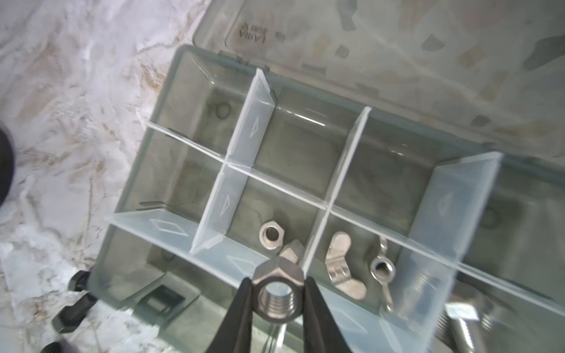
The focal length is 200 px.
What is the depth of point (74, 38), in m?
0.233
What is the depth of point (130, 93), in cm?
21.6
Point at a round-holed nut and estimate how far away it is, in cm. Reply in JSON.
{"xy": [279, 309], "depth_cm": 8.8}
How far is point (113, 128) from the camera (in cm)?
21.7
